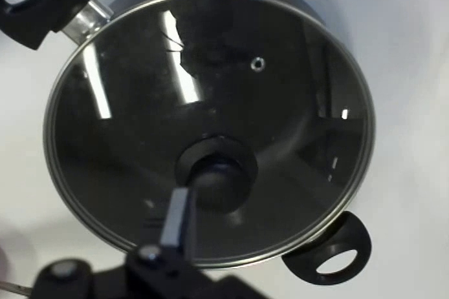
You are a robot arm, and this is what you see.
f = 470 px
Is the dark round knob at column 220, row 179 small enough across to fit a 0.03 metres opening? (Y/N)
N
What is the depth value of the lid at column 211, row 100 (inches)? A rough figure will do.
Depth: 13 inches.
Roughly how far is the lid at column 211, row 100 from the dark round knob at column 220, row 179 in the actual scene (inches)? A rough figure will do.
The distance is about 2 inches.
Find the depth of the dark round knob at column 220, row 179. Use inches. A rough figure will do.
I'd say 12 inches.
